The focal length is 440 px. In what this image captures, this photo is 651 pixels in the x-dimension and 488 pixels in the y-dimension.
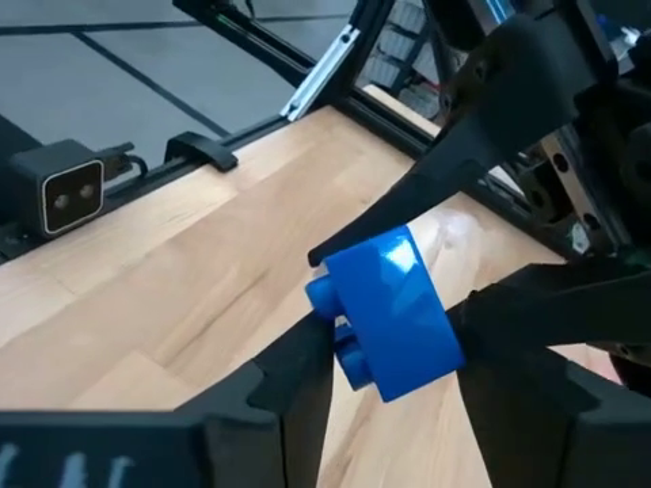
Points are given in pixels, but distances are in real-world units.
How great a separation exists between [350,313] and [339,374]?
8.40 inches

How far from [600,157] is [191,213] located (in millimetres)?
292

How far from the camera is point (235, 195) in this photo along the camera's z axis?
0.39 metres

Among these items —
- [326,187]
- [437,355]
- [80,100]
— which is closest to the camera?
[437,355]

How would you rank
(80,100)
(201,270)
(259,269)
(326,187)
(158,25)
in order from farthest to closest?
(158,25)
(80,100)
(326,187)
(259,269)
(201,270)

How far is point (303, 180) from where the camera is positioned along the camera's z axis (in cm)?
44.8

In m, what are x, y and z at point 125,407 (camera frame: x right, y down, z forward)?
(-0.100, 0.082, 0.224)

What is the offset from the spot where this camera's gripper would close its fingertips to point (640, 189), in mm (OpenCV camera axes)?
(66, -34, 2)

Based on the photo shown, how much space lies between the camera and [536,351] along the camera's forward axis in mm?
76

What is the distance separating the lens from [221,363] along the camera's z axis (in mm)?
262

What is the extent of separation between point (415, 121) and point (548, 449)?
67.5cm

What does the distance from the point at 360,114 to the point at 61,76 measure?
5.935 feet

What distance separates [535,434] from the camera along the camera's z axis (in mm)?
65

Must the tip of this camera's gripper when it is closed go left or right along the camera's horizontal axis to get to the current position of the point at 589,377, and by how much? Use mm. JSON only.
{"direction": "right", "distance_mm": 24}

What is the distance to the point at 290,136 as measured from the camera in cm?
50.9

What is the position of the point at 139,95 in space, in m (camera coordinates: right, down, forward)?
(-0.843, -0.673, 2.036)

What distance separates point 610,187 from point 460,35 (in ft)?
0.23

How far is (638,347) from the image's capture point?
0.11 m

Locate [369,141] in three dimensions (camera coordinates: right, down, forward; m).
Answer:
(0.059, -0.137, 0.587)

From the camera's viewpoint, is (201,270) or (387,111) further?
(387,111)

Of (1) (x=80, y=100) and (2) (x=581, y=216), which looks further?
(1) (x=80, y=100)

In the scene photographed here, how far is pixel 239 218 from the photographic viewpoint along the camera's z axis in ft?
1.20

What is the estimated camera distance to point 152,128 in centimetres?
187.9

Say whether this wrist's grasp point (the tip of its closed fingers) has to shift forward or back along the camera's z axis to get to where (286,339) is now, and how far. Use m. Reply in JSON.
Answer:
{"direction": "back", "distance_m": 0.024}

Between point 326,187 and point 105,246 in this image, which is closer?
point 105,246

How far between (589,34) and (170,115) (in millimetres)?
2108

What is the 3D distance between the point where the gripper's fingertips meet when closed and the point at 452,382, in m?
0.24
